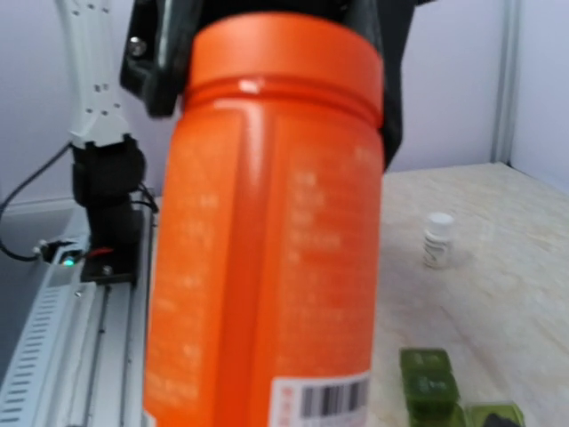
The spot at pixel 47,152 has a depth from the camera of 28.8 inches.
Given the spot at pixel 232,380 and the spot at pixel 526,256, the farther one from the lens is the spot at pixel 526,256.
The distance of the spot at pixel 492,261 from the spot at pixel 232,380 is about 21.1 inches.
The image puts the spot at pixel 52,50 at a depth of 26.4 inches.
